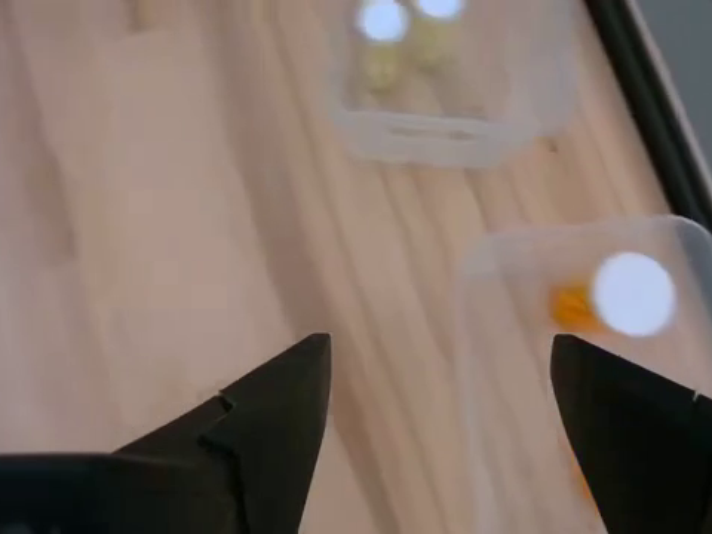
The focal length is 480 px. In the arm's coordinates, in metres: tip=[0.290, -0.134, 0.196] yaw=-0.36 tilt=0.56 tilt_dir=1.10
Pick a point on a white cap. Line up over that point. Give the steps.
White cap: at (634, 288)
Spot straight below the gripper: (394, 361)
Offset right in the picture ≈ 0.123 m
Offset up in the picture ≈ 0.039 m
Picture right, in the arm's axes = (cos(yaw), sin(yaw)) = (cos(-0.36), sin(-0.36)) = (0.936, -0.352)
Picture up, in the arm's axes = (-sin(yaw), cos(yaw)) = (0.352, 0.936)
Move = offset right × picture right + offset up × picture up = 0.123 × (0.936, -0.352) + 0.039 × (0.352, 0.936) = (0.129, -0.007) m
Goal = tip + move = (0.290, -0.134) + (0.129, -0.007) = (0.419, -0.141) m
Distance to move = √(0.129² + (-0.007)²) = 0.129 m
Already lined up (within 0.02 m)? 0.129 ≥ 0.02, so no
